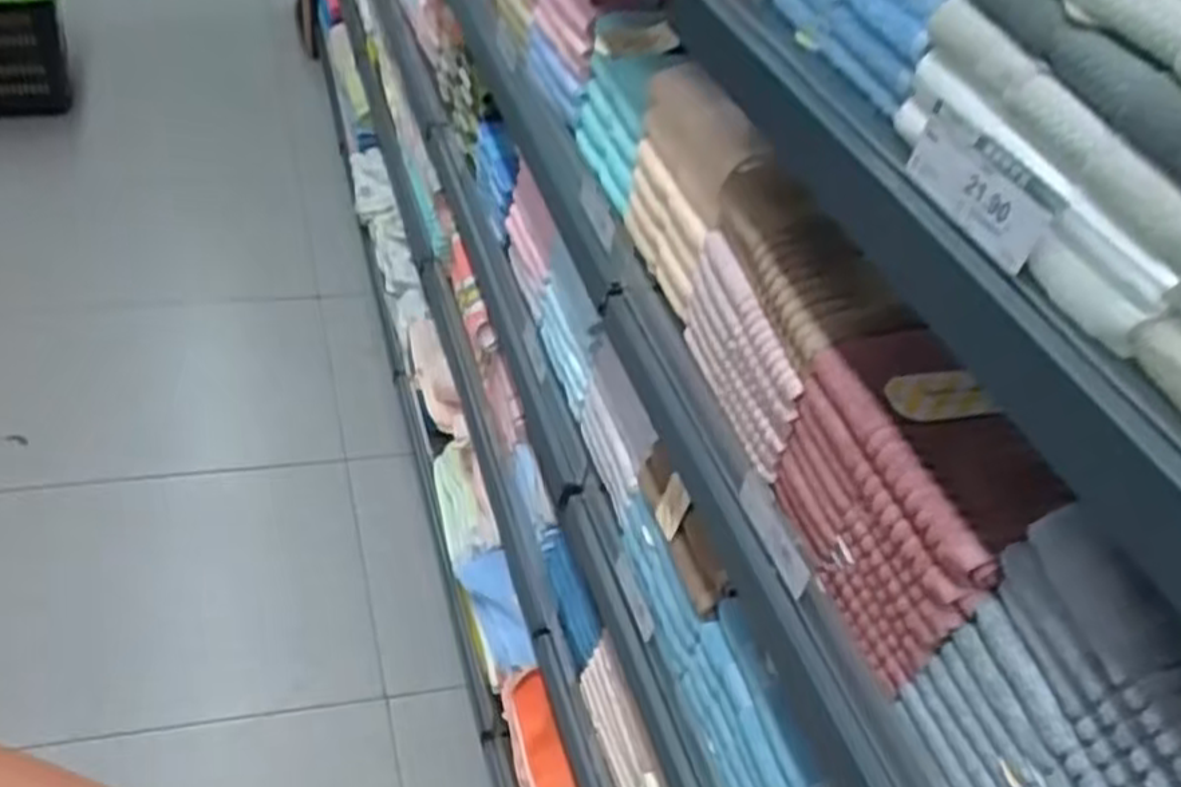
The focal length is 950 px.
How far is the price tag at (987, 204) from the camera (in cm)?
46.2
